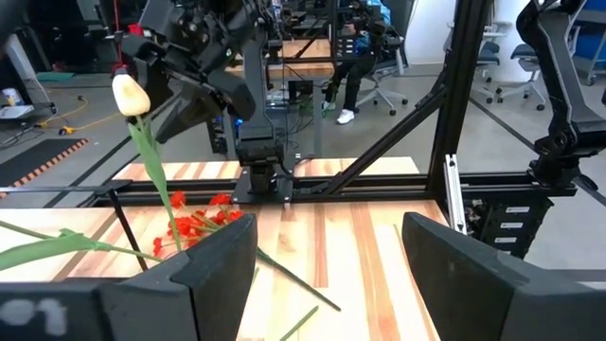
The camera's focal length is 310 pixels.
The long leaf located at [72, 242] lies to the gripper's left.
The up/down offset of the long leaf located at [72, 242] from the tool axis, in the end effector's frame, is 107 mm down.
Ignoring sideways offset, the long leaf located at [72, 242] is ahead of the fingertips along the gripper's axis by 155 mm.
